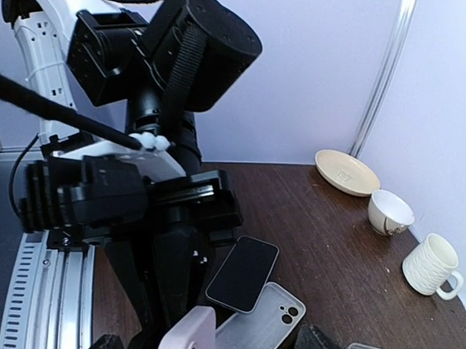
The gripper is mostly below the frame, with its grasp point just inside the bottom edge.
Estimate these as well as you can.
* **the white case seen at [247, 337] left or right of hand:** right
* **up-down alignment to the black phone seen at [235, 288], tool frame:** down: 18.6 centimeters
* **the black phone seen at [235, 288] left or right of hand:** right
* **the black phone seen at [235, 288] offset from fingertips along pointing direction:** 23.4 centimeters
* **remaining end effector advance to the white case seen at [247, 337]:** 16.7 centimeters
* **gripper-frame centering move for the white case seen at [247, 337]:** right: 5.4 centimeters, down: 21.7 centimeters
